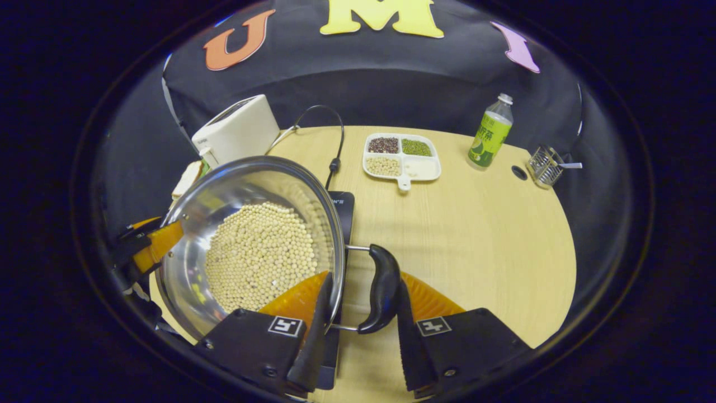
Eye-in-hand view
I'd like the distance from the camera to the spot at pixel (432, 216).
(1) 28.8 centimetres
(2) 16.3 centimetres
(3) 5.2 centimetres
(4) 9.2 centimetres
(1)
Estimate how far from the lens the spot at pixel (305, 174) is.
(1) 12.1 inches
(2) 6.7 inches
(2)
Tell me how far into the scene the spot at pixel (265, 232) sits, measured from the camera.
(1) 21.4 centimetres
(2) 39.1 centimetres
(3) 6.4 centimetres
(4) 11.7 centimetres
(1)
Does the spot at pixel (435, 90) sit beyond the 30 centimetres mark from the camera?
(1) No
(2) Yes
(2)
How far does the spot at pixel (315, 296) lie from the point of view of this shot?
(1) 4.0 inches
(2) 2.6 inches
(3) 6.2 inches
(1)
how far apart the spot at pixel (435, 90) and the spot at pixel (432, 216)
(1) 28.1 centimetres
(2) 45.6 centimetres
(2)
